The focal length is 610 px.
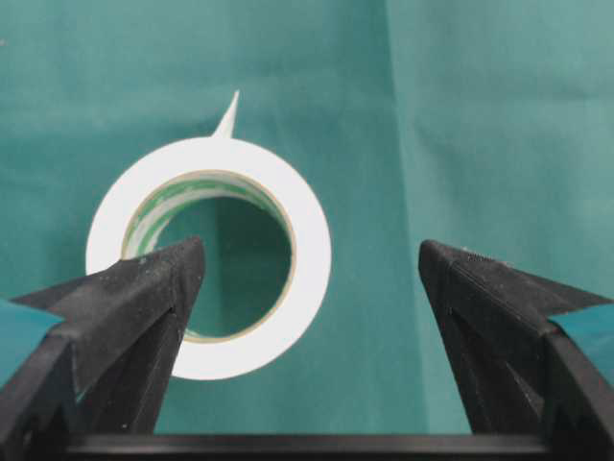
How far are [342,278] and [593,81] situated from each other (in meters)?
0.20

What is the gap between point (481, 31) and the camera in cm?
38.4

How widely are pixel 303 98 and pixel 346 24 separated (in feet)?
0.18

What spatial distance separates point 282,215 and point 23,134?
0.598 ft

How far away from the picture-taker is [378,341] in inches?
13.39

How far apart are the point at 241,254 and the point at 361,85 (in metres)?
0.13

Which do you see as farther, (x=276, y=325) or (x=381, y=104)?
(x=381, y=104)

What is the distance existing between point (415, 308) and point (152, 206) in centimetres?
15.7

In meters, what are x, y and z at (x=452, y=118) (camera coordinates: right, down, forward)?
(0.095, -0.066, 0.371)

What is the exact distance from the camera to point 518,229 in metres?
0.36

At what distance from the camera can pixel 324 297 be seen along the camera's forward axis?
13.58 inches

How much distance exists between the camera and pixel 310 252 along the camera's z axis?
27.9cm

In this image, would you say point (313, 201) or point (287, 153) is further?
point (287, 153)

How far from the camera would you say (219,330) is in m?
0.34

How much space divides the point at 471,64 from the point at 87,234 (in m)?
0.25

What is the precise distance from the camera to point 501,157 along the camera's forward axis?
0.37 meters

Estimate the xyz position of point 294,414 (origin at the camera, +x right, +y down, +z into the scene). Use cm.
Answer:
(-0.1, 10.2, 33.1)

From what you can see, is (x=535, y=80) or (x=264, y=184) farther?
(x=535, y=80)

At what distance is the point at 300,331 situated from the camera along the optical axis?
0.27 metres

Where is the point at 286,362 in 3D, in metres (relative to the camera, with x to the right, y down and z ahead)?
(-0.006, 0.075, 0.337)

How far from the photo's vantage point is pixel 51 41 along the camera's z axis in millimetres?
377
